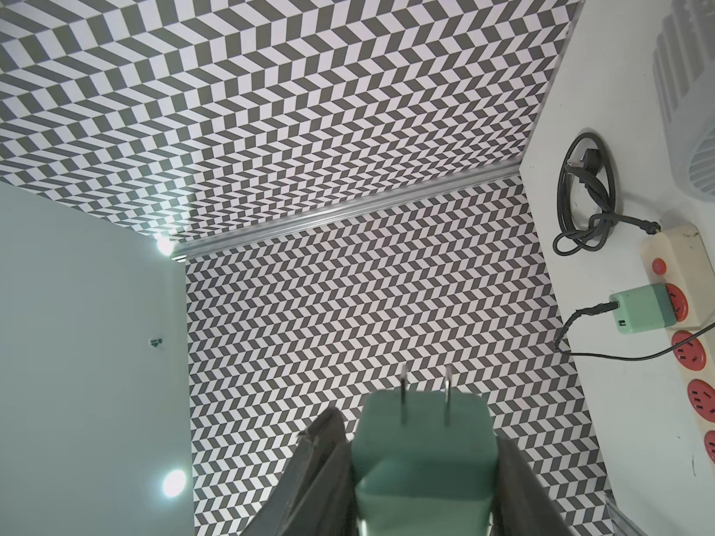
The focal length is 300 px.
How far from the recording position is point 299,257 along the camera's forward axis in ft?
2.58

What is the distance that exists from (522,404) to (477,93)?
0.58 metres

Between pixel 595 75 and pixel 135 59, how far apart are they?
1.823 feet

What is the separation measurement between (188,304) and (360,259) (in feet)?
1.53

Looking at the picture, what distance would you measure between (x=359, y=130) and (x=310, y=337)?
0.45 m

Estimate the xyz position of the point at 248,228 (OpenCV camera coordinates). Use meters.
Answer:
(-0.268, -0.092, 0.823)

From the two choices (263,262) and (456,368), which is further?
(263,262)

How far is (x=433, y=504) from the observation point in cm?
6.6

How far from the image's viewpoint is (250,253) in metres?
0.82

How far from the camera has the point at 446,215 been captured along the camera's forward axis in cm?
70.5

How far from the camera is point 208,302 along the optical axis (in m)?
0.83

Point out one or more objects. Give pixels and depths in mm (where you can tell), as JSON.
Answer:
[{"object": "white table", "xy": [633, 417], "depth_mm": 365}, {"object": "thin black cable", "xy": [628, 358]}, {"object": "green charger", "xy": [419, 479], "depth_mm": 66}]

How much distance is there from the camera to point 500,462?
6.3 centimetres

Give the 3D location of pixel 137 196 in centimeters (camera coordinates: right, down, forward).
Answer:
(-41.8, -12.7, 66.2)

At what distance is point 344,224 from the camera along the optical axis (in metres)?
0.77

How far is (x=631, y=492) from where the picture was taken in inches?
15.66

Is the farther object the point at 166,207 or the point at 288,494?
the point at 166,207
